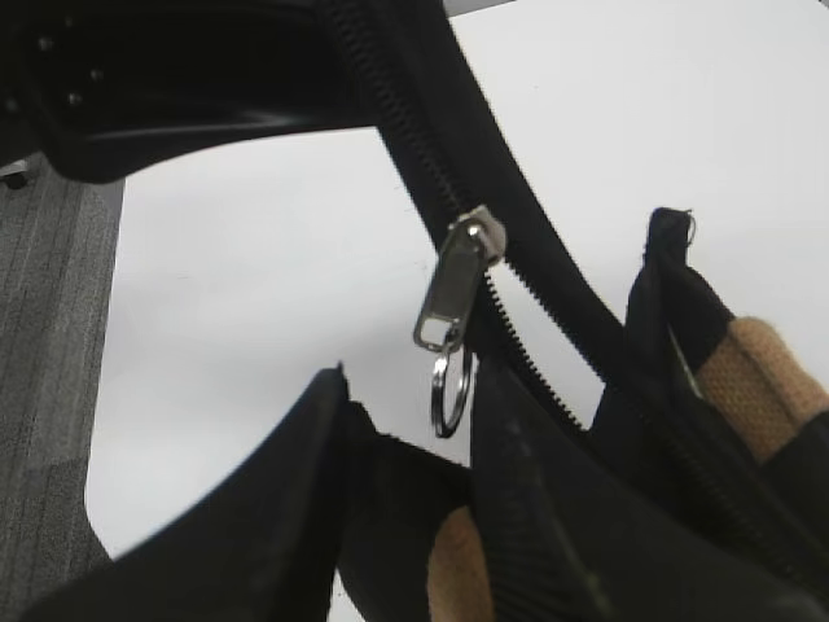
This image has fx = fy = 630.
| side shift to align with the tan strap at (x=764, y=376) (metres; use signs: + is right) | 0.076 |
